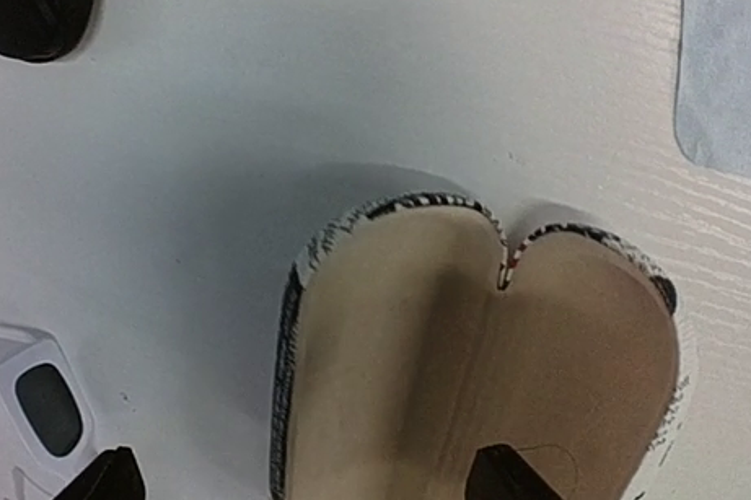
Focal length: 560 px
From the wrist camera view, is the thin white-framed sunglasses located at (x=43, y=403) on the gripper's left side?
Yes
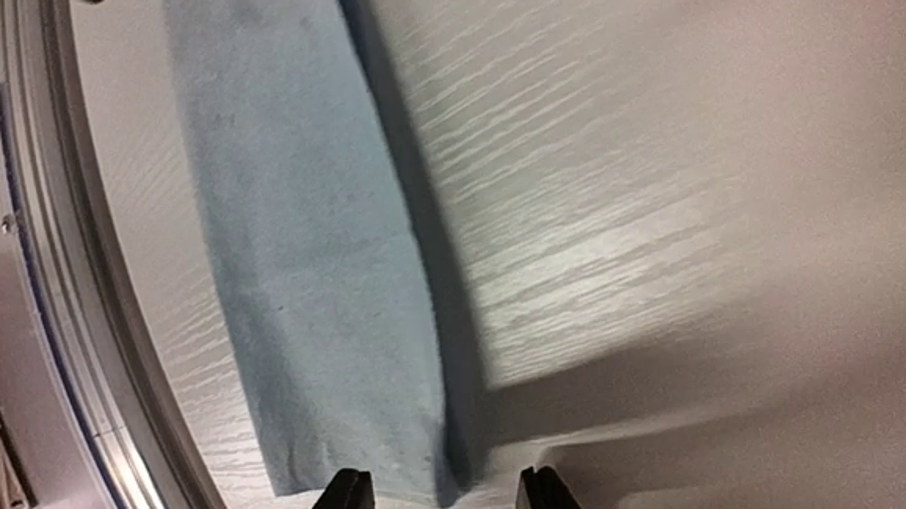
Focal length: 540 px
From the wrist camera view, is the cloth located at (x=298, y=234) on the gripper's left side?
Yes
